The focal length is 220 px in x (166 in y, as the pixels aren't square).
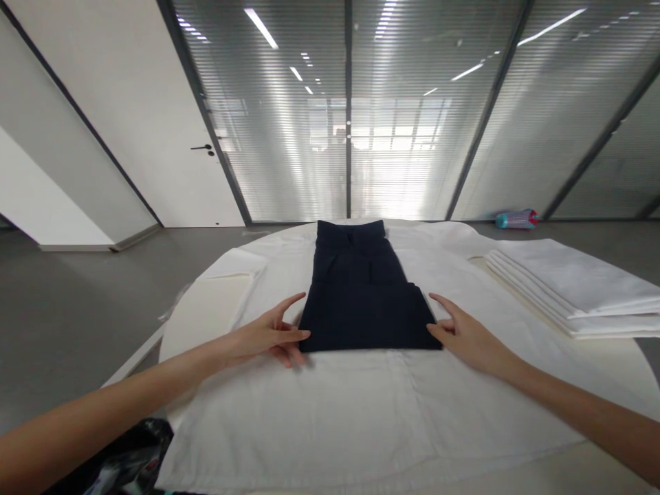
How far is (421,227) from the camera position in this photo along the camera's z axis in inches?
26.78

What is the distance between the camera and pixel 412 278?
45.6 cm

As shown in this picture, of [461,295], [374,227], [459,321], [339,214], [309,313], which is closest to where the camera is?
[459,321]

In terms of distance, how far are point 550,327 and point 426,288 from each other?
0.641 ft

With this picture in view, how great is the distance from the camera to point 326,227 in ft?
2.16

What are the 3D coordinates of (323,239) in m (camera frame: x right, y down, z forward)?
(-0.015, -0.030, 0.610)

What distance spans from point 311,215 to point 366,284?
159.54 inches

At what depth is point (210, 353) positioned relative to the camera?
265mm

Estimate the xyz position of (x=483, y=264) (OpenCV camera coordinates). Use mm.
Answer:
(357, 53, 479)

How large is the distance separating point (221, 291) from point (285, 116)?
3.88 m

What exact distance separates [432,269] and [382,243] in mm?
157

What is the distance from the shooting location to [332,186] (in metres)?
3.85

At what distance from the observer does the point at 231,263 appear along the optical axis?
1.816 ft

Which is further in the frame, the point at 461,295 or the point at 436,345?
the point at 461,295

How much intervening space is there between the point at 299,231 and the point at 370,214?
3354 mm

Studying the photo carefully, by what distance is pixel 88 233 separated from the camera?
7.181ft

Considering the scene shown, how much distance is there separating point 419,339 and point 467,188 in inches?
101.41

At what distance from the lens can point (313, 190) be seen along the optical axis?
16.197ft

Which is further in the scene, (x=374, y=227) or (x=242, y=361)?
(x=374, y=227)

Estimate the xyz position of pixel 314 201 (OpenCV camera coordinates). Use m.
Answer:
(-0.325, -1.337, 4.788)

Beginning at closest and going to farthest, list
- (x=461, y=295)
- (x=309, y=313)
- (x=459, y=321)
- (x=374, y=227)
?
(x=459, y=321)
(x=309, y=313)
(x=461, y=295)
(x=374, y=227)

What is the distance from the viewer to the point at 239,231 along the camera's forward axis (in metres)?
2.40
